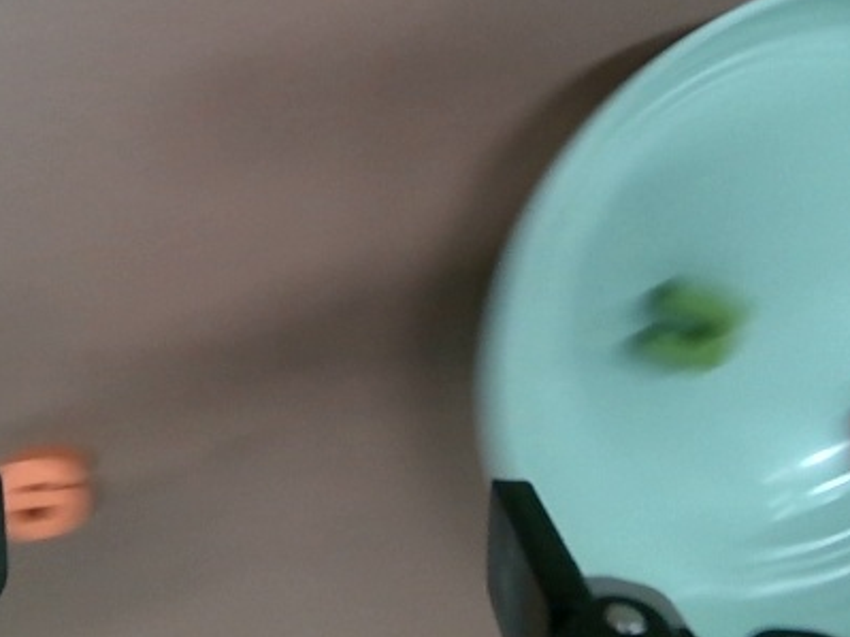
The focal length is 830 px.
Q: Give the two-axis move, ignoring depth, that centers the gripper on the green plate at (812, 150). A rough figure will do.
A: right 15 cm / up 7 cm
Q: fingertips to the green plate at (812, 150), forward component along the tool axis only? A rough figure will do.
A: 6 cm
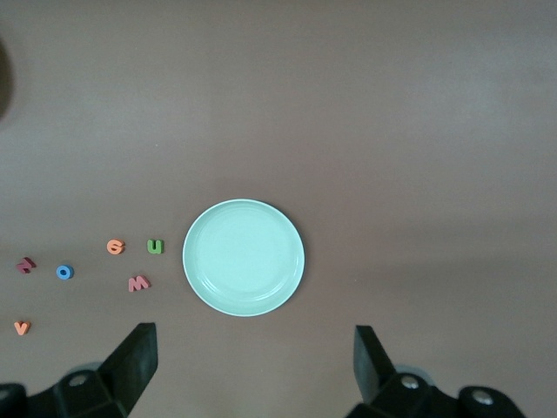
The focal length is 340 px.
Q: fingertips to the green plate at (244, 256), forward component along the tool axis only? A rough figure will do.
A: 40 cm
